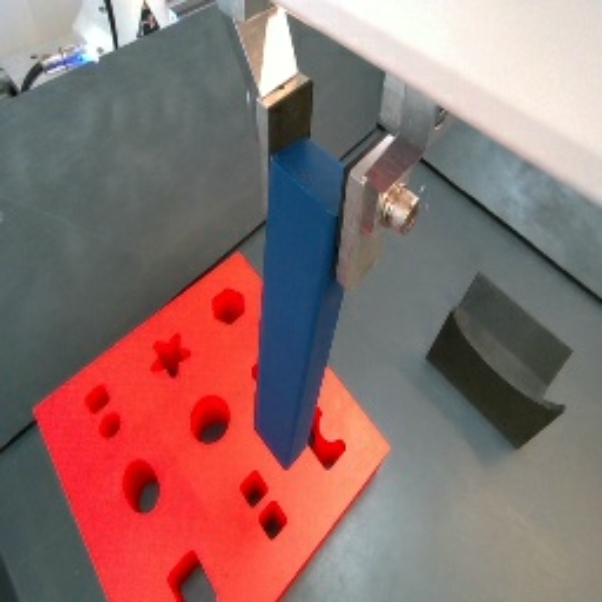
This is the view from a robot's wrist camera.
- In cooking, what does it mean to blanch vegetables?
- It means boiling them briefly and then cooling them quickly in ice water.
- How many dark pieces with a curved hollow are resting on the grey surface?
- There is one dark piece with a curved hollow.
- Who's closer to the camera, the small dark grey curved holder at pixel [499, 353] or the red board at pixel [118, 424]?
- Should be the red board.
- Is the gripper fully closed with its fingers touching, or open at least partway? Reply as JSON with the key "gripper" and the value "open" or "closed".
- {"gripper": "open"}
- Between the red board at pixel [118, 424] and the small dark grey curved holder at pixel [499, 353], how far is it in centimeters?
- It comes to 43 centimeters.
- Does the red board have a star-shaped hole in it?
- Yes, it does.
